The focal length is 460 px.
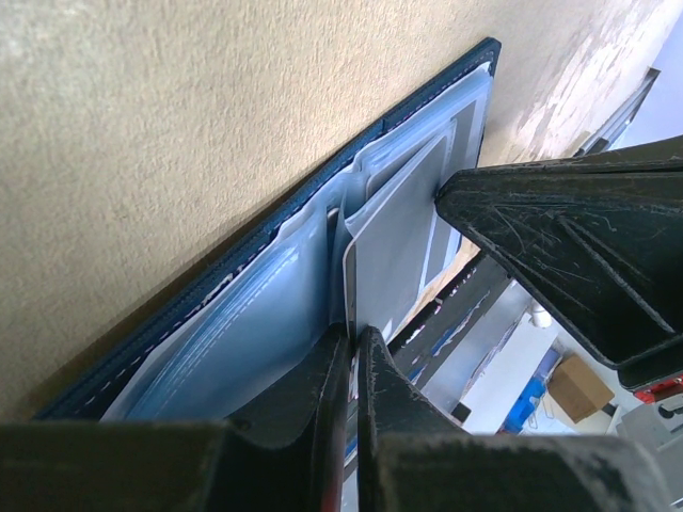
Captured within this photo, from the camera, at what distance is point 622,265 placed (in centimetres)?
13.3

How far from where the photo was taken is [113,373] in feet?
0.266

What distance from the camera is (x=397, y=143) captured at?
11.7 cm

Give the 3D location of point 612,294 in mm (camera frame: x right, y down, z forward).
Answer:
(87, 13, 140)

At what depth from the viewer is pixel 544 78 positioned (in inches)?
8.23

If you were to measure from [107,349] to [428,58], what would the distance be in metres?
0.100

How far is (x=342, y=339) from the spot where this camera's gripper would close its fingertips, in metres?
0.020

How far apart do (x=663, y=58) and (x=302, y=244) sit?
0.668 meters

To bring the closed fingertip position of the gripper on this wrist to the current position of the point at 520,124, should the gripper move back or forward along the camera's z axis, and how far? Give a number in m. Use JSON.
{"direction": "forward", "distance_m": 0.070}

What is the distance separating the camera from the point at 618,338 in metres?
0.142

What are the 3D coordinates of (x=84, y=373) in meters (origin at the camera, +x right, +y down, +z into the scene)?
(-0.044, 0.020, 0.083)

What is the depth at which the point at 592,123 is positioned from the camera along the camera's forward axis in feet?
1.307

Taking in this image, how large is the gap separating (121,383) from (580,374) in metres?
3.186

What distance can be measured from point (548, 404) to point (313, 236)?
336.4cm

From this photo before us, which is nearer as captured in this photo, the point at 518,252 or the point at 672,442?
the point at 518,252

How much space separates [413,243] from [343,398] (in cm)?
6.2

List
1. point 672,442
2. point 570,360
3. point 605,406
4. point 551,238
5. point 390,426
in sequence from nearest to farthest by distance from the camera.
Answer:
point 390,426 → point 551,238 → point 672,442 → point 605,406 → point 570,360

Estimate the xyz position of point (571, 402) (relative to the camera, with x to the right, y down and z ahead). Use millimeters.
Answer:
(1469, 938, 2792)

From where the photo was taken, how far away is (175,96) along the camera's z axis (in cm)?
6.9

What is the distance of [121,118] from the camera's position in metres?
0.065

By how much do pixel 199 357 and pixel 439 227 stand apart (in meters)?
0.105

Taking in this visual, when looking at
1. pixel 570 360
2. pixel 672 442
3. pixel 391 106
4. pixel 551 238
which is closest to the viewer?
pixel 391 106

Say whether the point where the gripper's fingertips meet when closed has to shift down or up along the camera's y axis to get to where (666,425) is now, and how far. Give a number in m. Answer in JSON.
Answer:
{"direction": "down", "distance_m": 0.275}

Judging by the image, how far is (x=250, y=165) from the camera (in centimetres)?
8.9

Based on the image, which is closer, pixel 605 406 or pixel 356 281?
pixel 356 281

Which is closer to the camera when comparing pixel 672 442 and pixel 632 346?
pixel 632 346

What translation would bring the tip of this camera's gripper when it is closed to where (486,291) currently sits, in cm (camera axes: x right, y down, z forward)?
(11.6, 0.4, 22.4)
